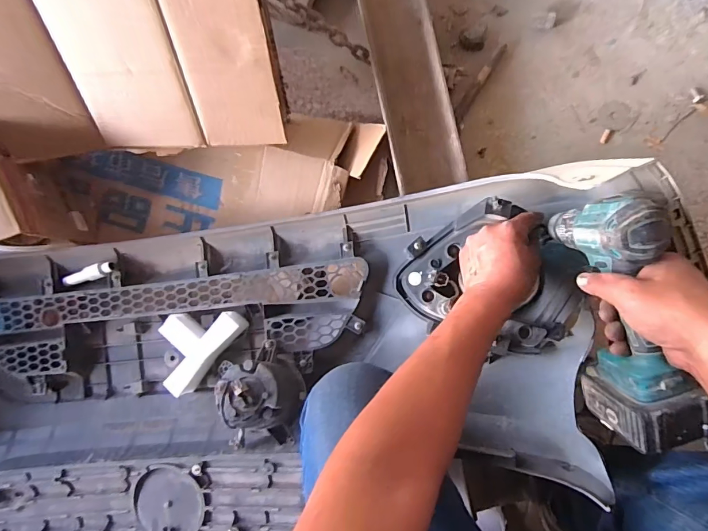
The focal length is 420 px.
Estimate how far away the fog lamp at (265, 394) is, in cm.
68.6
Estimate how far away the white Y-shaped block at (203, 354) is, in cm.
78.1
